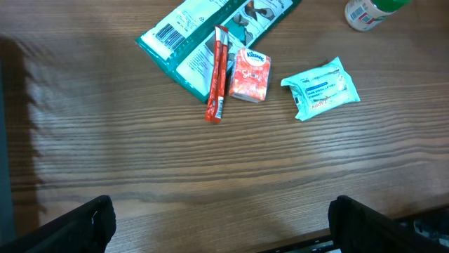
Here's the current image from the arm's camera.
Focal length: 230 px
Question: What's the sideways correction so the jaws line up with the green packet?
Answer: left: 7.3 centimetres

Question: distance from camera to the green packet?
Answer: approx. 34.5 centimetres

